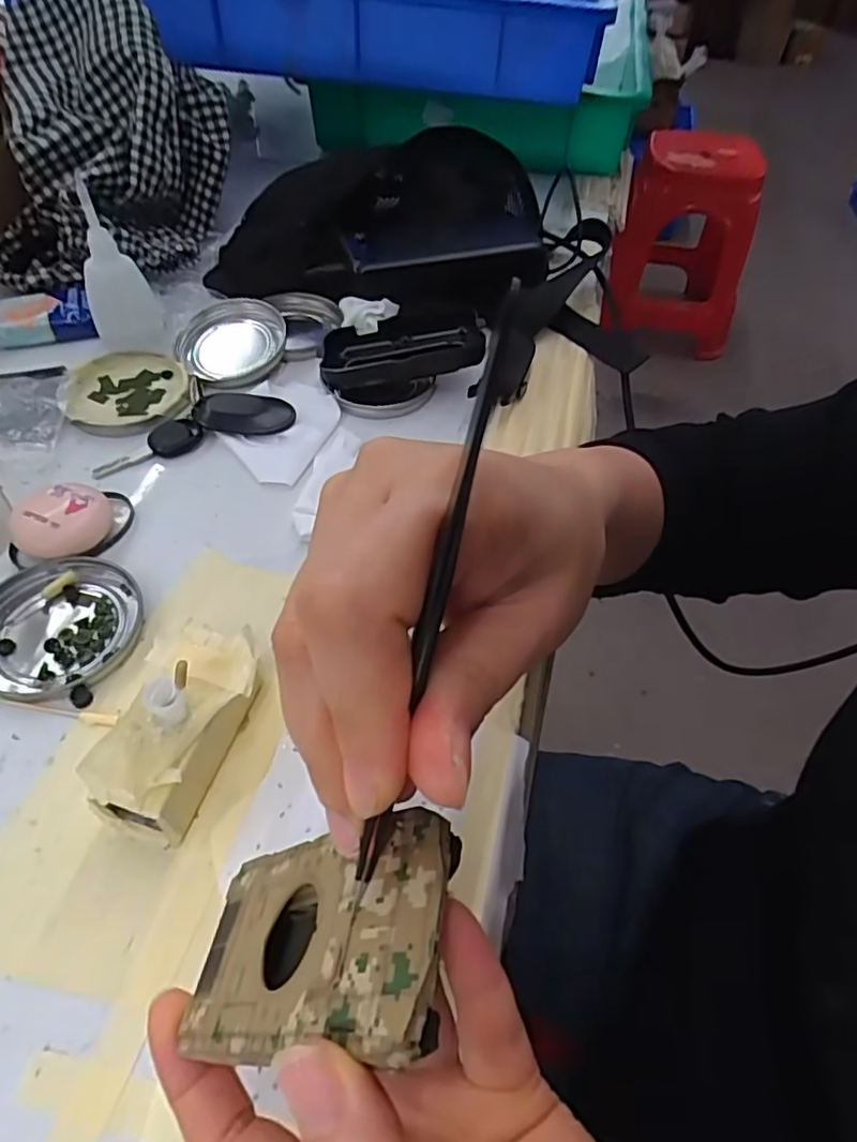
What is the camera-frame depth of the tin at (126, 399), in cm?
42.6
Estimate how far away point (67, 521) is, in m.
0.33
